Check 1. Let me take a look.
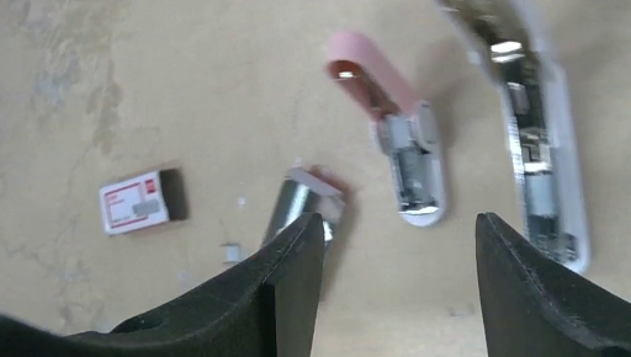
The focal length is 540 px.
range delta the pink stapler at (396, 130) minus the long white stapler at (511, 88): 5.5 centimeters.
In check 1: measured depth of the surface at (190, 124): 39.3 centimeters.
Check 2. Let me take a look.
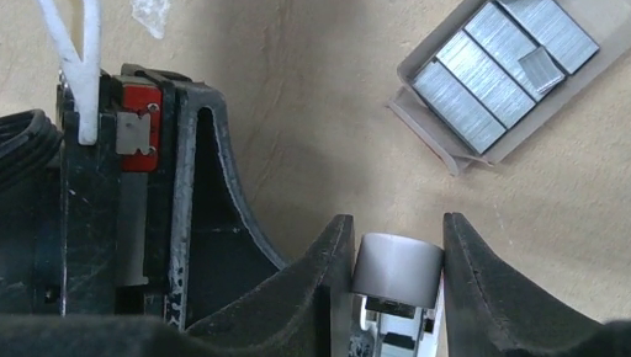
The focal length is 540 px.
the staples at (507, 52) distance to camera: 16.5 centimeters.
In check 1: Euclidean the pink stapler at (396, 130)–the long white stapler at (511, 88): 7.0 centimeters.
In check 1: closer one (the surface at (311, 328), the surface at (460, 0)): The surface at (311, 328).
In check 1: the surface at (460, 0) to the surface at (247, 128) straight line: 20.9 centimeters.
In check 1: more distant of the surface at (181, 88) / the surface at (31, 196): The surface at (31, 196).
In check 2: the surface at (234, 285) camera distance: 16.1 centimeters.
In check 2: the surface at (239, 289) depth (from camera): 16.2 centimeters.
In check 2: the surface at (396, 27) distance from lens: 18.2 centimeters.
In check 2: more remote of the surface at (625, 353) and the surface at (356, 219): The surface at (356, 219).
